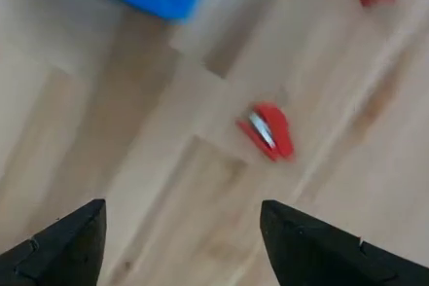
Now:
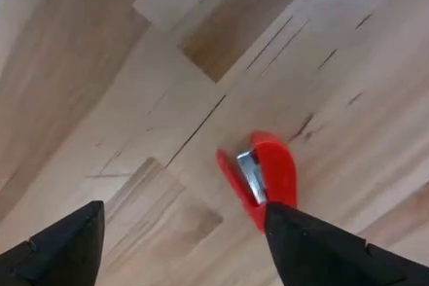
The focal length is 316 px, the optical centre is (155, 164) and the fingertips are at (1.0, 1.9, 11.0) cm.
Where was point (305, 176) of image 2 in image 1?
[292, 122]
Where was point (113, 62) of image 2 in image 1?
[157, 88]
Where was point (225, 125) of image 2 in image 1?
[236, 102]
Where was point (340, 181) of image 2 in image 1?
[312, 120]
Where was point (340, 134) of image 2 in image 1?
[306, 91]
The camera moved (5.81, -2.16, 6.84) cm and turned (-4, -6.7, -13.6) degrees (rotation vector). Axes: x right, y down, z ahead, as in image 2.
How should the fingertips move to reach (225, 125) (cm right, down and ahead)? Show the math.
In image 1: (236, 102)
Lens distortion: small
Corrected for the turn = (236, 102) rotated by (4, 6.7, 13.6) degrees = (294, 103)
Parallax in x = 294 - 225 = 69 px
Pixels from centre = 294 - 155 = 139 px
Depth = (focal length × move right - pixels from centre × move ahead) / parallax = (316 × 5.81 - 139 × 6.84) / 69 = (1835.96 - 950.76) / 69 = 885.2 / 69 = 12.8 cm
Right of the camera = (x - centre x) × depth / focal length = (225 - 155) × 12.8 / 316 = 2.8 cm
Down from the camera = (y - centre y) × depth / focal length = (125 - 164) × 12.8 / 316 = -1.6 cm
Offset = (right, down, depth) - fingertips = (2.8, -1.6, 12.8) - (1.0, 1.9, 11.0) = (1.8, -3.5, 1.8) cm
Between the fingers? no
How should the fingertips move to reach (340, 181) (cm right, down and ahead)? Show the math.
In image 1: (312, 120)
Lens distortion: small
Corrected for the turn = (312, 120) rotated by (4, 6.7, 13.6) degrees = (372, 140)
Parallax in y = 140 - 181 = -41 px
Pixels from centre = 140 - 164 = -24 px
Depth = (focal length × move down - pixels from centre × move ahead) / parallax = (316 × (-2.16) - (-24) × 6.84) / (-41) = (-682.56 - (-164.16)) / (-41) = -518.4 / (-41) = 12.6 cm
Right of the camera = (x - centre x) × depth / focal length = (340 - 155) × 12.6 / 316 = 7.4 cm
Down from the camera = (y - centre y) × depth / focal length = (181 - 164) × 12.6 / 316 = 0.7 cm
Offset = (right, down, depth) - fingertips = (7.4, 0.7, 12.6) - (1.0, 1.9, 11.0) = (6.4, -1.2, 1.6) cm
Between the fingers? no
